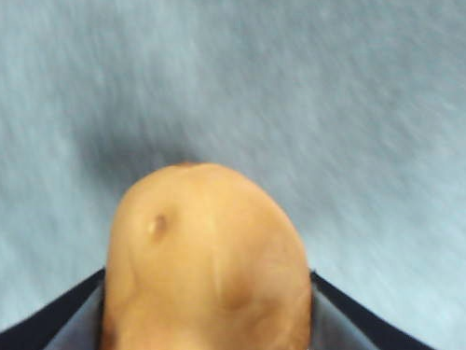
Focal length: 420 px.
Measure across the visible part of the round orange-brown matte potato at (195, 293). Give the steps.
Real size ≈ 5.2 cm
Edge pixels: (105, 293), (310, 293)
Size in pixels = 310 - 105 = 205 px
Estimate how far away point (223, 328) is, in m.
0.090
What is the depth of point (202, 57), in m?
0.148
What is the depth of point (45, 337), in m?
0.087
